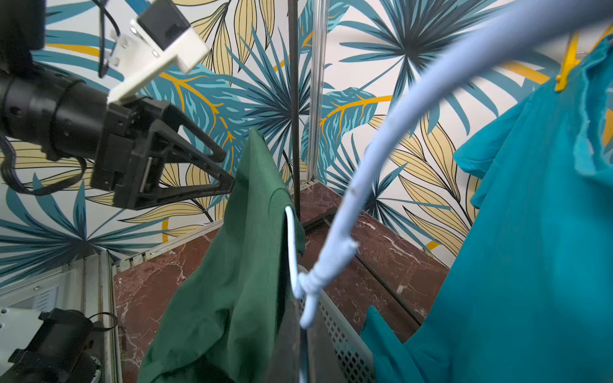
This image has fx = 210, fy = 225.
Measured from the camera, the farther of the surface at column 202, row 119 and the surface at column 364, row 360 is the surface at column 202, row 119.
The surface at column 259, row 120 is at a depth of 715 millimetres.
The real-world distance between the surface at column 120, row 108 and the surface at column 64, row 353 is approximately 358 millimetres.
The surface at column 120, row 108 lies at roughly 157 millimetres from the camera.
Between the surface at column 64, row 353 and the surface at column 150, row 67, the one closer to the camera is the surface at column 150, row 67.
The Euclidean distance from the surface at column 202, row 119 to the surface at column 169, row 144 measures 496 millimetres.
The distance from the camera to the surface at column 169, row 144 is 164 millimetres.
